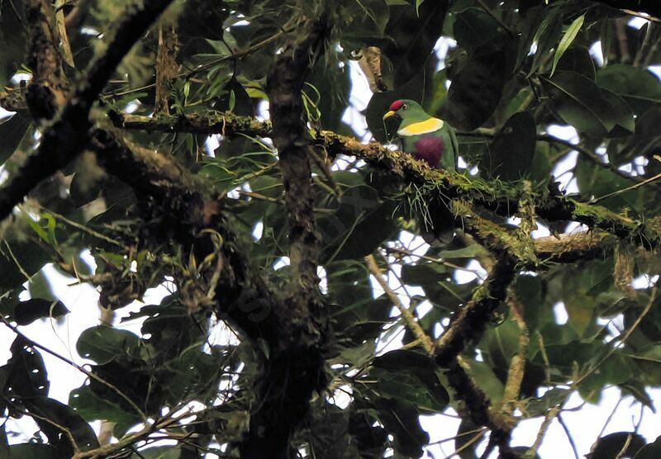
(1) How much is the distance from the twig at x=517, y=357 to the green leaf at x=588, y=105 (m)? Roughly is fine.
Solution: 0.4 m
(2) Before I pick it up, is the bird at x=431, y=152 wider than 0.03 m? Yes or no?
Solution: yes
